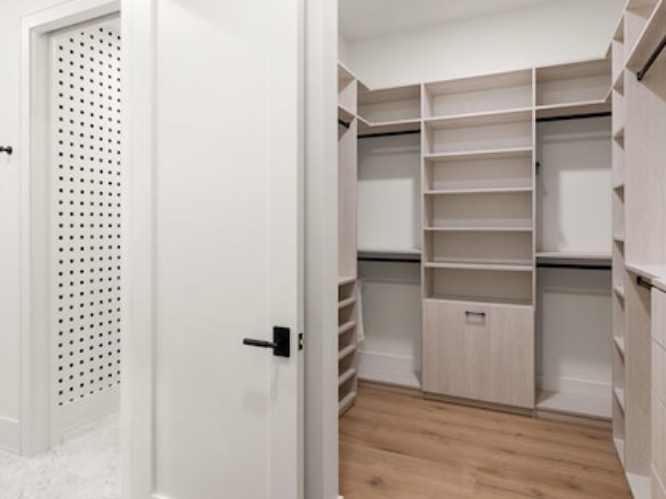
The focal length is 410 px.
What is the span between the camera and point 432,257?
3418 millimetres

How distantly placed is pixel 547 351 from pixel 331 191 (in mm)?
2515

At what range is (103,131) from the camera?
268 centimetres

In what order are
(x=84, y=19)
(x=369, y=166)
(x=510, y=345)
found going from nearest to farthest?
(x=84, y=19)
(x=510, y=345)
(x=369, y=166)

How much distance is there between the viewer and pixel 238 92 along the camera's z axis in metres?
1.47

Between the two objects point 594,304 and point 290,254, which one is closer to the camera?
point 290,254

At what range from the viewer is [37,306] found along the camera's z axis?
2.34 metres

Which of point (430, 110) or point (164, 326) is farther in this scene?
point (430, 110)

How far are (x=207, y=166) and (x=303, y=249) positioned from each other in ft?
1.57

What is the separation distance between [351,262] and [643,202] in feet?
6.25

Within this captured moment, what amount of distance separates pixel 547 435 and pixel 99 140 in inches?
135

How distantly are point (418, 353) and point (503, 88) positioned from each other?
2.30m

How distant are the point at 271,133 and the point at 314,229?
1.30 ft

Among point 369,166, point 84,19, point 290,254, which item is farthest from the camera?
point 369,166

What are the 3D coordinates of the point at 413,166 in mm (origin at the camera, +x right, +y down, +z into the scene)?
(714, -739, 3611)

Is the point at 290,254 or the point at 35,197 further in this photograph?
the point at 35,197

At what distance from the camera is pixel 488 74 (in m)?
2.99

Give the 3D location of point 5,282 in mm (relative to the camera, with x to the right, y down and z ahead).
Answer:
(-1837, 182, 2378)

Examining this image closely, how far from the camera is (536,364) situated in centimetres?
321

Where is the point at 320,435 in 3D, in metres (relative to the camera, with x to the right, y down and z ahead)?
(-0.05, 0.72, 1.63)

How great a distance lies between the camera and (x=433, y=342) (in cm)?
315

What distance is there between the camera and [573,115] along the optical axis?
3028mm

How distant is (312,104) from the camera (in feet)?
5.16
